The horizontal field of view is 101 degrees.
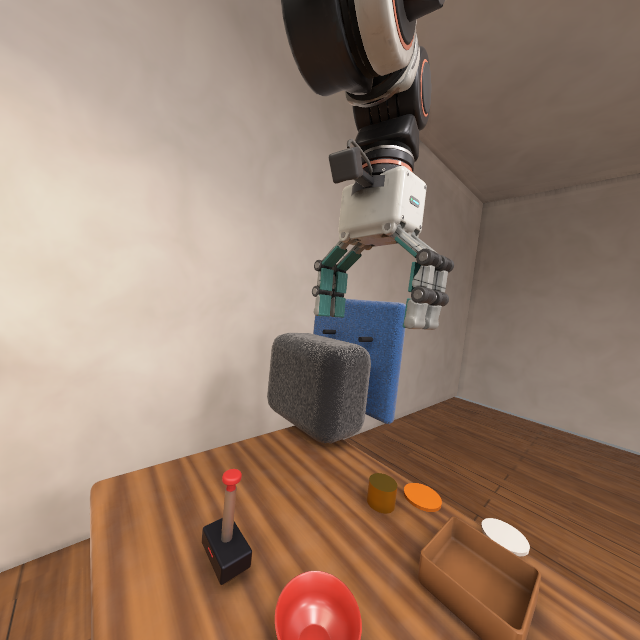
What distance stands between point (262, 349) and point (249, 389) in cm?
27.2

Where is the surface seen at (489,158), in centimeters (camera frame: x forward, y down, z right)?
(288.5, -177.5, 186.2)

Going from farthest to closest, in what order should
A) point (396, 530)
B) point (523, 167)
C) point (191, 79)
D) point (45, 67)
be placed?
point (523, 167) → point (191, 79) → point (45, 67) → point (396, 530)

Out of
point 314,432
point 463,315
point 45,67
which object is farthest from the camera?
point 463,315

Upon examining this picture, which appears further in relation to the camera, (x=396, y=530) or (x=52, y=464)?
(x=52, y=464)

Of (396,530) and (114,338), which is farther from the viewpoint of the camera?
(114,338)

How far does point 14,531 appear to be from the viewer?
1.08 meters

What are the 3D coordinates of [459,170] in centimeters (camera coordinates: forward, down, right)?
(317.7, -180.9, 168.8)

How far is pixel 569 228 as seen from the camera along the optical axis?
3269 millimetres

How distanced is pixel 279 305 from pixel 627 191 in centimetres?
409.6

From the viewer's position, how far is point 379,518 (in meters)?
0.56

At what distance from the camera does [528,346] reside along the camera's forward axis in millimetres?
3525

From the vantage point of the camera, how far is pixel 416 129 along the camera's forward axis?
0.28m

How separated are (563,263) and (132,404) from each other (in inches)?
181.12

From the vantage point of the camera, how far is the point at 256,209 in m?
1.61

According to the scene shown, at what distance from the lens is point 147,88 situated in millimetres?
1203

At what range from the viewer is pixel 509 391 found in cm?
366.3

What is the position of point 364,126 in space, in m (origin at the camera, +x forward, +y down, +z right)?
(0.298, -0.220, 0.051)

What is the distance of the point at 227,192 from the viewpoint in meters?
1.49

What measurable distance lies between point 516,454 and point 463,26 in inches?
131.34

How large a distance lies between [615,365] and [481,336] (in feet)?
4.47

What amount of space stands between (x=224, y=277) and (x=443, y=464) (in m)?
2.24
